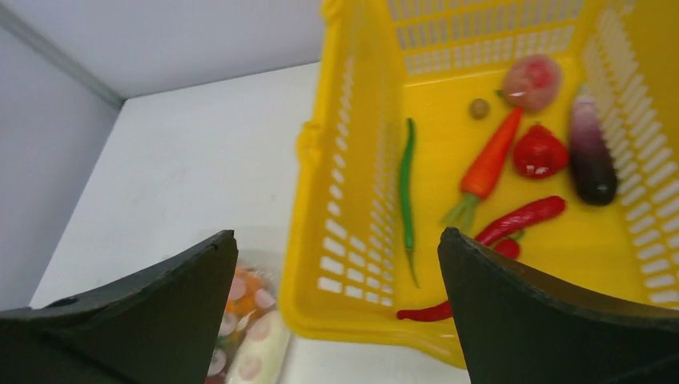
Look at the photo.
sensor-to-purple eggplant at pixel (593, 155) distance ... 39.3 centimeters
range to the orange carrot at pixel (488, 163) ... 43.8 centimeters
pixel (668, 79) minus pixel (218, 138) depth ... -38.7 centimeters
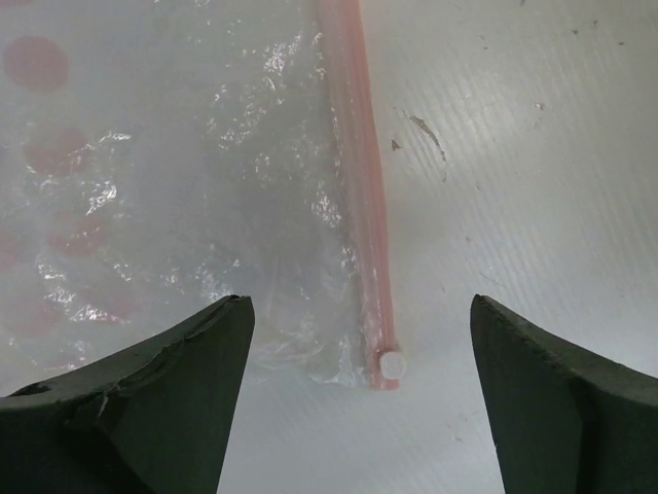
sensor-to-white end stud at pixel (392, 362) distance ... 24.0 centimeters
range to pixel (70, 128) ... 22.8 centimeters
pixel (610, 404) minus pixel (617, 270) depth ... -15.9 centimeters
